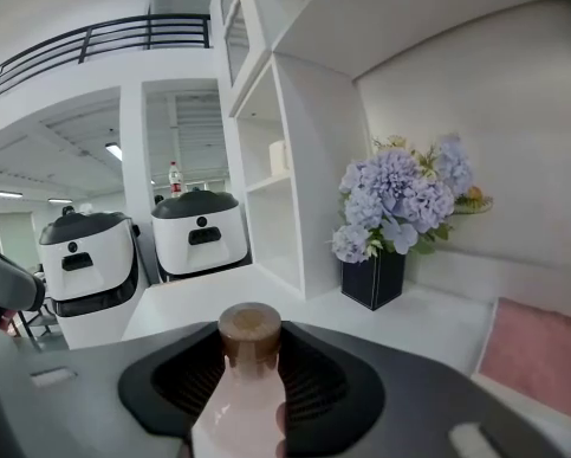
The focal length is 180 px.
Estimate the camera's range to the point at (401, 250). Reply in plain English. The range from the camera to the point at (401, 250) is 0.185 m.
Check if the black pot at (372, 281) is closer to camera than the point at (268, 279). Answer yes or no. yes
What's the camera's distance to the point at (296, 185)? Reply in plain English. Relative to the camera, the point at (296, 185) sits at a depth of 0.317 m.
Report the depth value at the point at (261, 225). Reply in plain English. The distance from the camera to the point at (261, 225) is 0.588 m.
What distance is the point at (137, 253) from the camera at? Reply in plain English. The camera's distance to the point at (137, 253) comes out to 0.975 m.
